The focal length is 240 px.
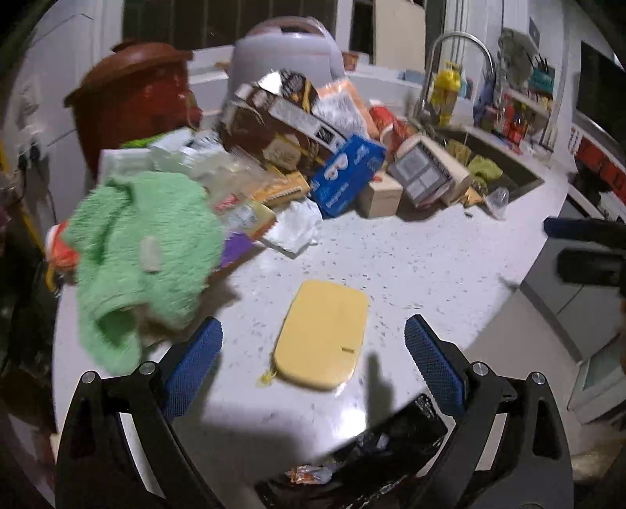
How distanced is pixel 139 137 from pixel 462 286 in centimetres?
41.3

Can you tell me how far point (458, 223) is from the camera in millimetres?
247

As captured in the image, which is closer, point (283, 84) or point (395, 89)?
point (283, 84)

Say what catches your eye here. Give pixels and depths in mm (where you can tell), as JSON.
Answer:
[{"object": "blue carton", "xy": [346, 172], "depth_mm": 212}, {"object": "brown lidded pot", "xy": [137, 98], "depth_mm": 194}, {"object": "white cooker", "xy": [285, 47]}, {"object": "green fuzzy cloth", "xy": [144, 250], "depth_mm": 96}, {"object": "white counter", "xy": [411, 274], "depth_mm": 188}, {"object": "yellow sponge", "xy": [324, 333], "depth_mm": 132}]

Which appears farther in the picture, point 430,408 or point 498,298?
point 498,298

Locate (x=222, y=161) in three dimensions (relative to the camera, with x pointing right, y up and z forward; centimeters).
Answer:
(-7.6, 7.6, 17.7)

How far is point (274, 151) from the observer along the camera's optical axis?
238mm

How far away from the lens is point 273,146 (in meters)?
0.233

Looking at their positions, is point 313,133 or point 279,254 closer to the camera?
point 279,254

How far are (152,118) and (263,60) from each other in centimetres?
18.1

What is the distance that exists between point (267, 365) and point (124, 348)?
0.088 m

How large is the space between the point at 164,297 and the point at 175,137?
15.8cm

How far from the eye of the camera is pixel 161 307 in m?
0.093

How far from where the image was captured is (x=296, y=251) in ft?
0.630

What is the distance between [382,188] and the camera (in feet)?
0.708

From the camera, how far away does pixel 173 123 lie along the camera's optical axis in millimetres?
261

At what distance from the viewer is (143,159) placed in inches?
6.34

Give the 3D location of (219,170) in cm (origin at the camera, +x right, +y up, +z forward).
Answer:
(-7.8, 6.9, 17.6)
